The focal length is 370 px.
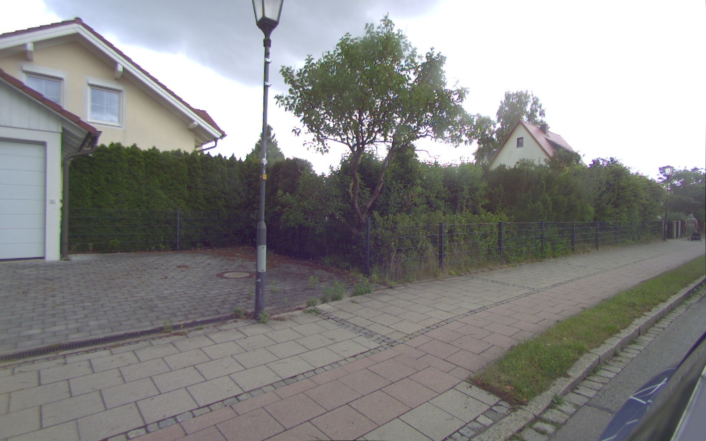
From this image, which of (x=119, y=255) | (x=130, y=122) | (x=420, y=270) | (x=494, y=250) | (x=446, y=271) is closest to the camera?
(x=420, y=270)

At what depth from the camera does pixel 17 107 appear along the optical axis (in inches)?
273

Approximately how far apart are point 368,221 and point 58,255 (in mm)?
6493

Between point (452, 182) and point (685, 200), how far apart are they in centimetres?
2608

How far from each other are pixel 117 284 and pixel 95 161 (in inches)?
182

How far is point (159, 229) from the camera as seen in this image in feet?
32.1

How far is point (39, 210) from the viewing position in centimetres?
732

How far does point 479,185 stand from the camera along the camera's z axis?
1073 cm

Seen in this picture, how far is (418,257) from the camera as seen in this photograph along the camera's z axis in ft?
24.0

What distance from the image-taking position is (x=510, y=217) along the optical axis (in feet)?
35.3

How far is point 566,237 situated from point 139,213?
44.5 feet

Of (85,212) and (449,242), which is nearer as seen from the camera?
(449,242)

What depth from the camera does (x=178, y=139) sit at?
49.0ft

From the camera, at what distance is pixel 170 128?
14.7 meters

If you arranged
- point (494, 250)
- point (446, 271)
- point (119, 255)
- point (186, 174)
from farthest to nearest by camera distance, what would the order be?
point (186, 174) → point (494, 250) → point (119, 255) → point (446, 271)

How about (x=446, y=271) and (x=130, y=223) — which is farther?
(x=130, y=223)

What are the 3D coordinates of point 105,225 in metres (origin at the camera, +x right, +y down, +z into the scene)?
(-6.00, 0.22, 9.01)

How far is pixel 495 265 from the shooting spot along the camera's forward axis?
29.0 ft

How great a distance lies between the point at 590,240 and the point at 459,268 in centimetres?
897

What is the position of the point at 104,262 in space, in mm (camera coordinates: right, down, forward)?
(-4955, 904, 7410)

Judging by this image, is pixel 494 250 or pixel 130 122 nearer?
pixel 494 250

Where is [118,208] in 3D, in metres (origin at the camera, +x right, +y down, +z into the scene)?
(-5.80, -0.18, 9.19)

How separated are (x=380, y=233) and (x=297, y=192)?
6.74 ft
